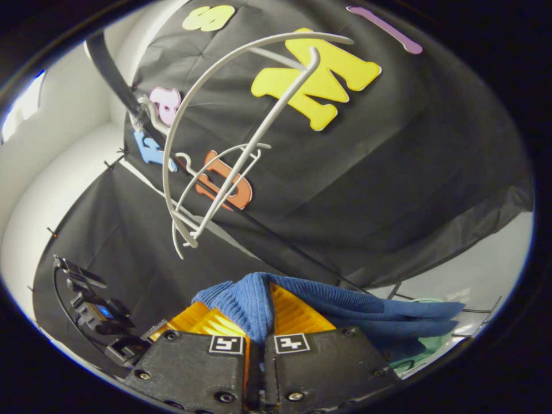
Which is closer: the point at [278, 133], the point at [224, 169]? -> It looks like the point at [278, 133] is nearer.
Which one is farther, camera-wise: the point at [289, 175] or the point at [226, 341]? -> I think the point at [289, 175].
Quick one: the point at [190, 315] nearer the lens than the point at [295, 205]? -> yes
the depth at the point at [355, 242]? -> Roughly 79.1 cm from the viewpoint.
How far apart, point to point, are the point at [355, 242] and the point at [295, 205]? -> About 35.1 cm.
